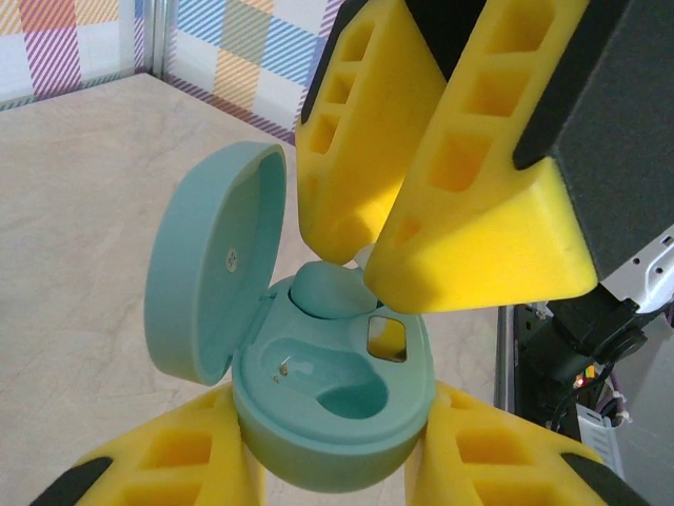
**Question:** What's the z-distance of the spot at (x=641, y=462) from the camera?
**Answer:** It's roughly 441 mm from the lens.

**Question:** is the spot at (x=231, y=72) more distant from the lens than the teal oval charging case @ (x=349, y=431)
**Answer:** yes

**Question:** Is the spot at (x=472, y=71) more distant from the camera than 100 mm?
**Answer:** no

